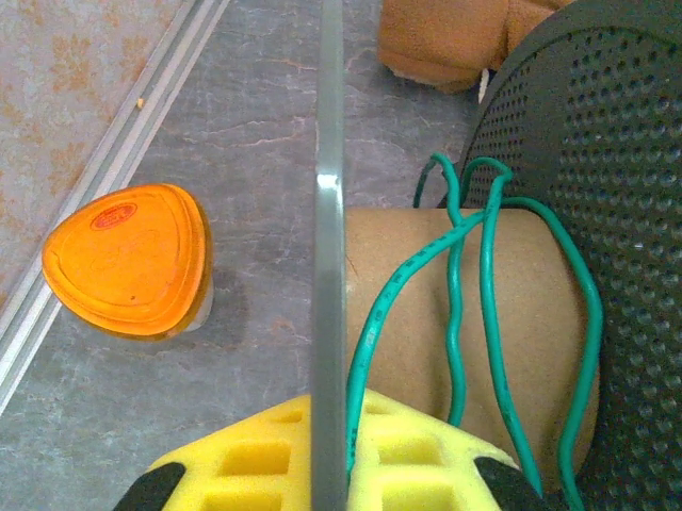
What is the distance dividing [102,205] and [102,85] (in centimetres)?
23.0

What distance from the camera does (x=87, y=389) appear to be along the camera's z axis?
0.317 m

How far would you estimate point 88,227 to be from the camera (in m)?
0.244

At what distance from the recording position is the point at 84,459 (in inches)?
11.91

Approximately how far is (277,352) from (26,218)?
258mm

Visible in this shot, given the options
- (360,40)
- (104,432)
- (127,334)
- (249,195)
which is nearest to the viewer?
(127,334)

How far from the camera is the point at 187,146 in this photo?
38.8 centimetres

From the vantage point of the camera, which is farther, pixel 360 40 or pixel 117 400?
pixel 360 40

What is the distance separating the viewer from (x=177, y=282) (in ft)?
0.794

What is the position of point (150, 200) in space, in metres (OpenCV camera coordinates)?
(-0.113, -0.034, 0.254)

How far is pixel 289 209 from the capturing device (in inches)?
14.78

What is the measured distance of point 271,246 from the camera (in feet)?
1.193

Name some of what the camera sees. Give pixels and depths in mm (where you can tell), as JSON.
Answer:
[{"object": "orange lid", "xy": [128, 259], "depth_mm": 238}, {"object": "green cable", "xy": [456, 287]}]

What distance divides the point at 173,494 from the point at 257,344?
0.286 m

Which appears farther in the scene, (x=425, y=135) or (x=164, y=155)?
(x=425, y=135)

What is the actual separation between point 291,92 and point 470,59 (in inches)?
6.69

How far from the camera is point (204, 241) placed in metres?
0.257

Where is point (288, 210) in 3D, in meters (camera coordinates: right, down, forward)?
(-0.043, -0.041, 0.375)
